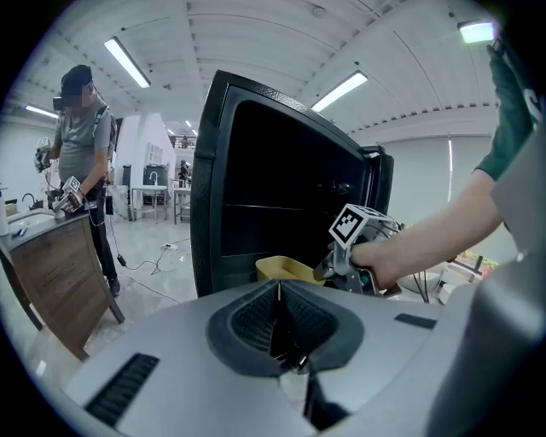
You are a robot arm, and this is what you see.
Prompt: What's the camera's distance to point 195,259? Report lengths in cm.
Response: Around 13.5 cm.

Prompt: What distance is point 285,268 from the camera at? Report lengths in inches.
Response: Depth: 14.8 in.

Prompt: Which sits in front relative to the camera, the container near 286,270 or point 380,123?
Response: The closer one is the container near 286,270.

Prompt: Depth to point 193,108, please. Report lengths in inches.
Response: About 92.1 in.

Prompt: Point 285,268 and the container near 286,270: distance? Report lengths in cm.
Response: roughly 0.6 cm

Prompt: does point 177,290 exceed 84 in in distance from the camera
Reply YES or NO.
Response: NO

